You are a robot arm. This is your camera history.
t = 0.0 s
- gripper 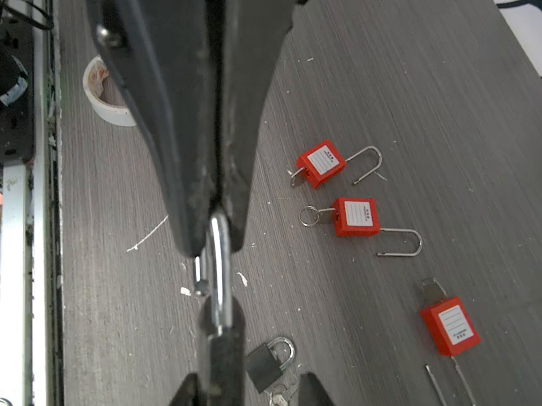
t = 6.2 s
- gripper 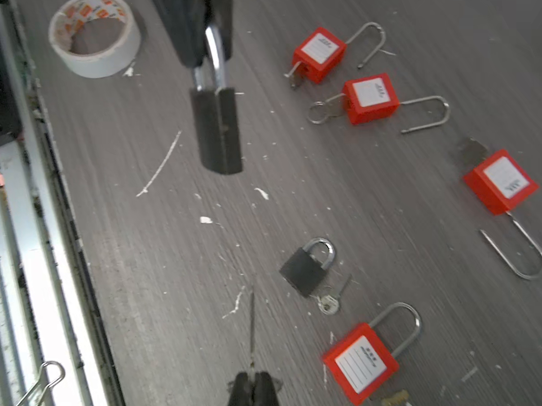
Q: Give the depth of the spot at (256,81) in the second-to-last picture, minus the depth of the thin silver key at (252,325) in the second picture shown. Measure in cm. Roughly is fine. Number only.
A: -19
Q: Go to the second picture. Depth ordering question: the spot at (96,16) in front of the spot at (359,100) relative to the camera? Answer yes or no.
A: No
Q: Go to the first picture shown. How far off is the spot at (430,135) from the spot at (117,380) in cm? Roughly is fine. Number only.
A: 47
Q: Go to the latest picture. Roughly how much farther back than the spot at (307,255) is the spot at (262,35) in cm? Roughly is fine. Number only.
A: 9
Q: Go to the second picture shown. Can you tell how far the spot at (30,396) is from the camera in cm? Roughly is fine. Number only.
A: 23
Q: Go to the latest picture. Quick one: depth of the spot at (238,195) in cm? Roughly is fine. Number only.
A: 30
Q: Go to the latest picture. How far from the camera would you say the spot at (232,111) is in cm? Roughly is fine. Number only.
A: 10
